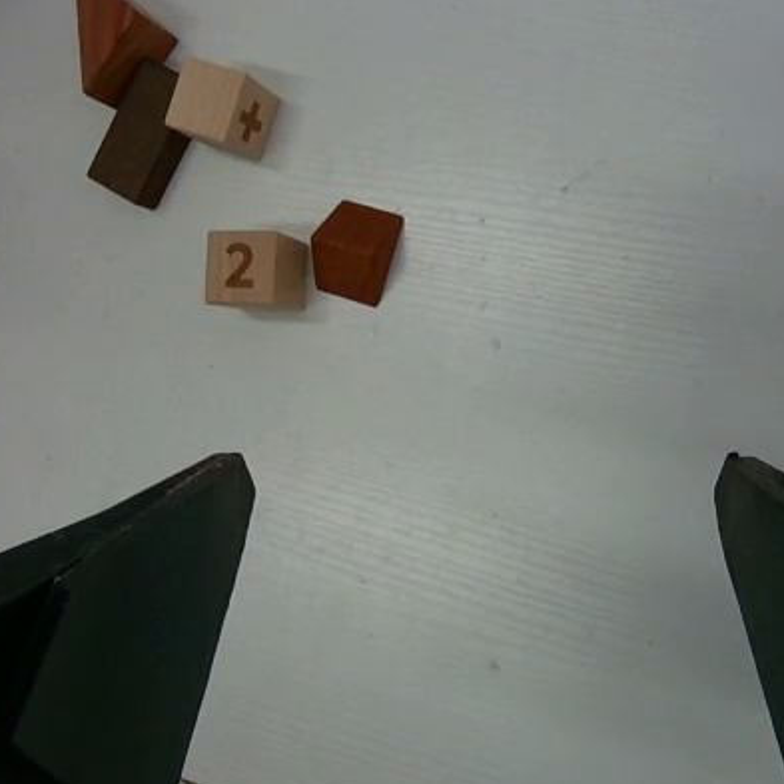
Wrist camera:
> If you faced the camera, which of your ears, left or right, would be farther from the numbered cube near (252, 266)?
left
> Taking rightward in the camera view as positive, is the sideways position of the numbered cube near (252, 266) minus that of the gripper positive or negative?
negative
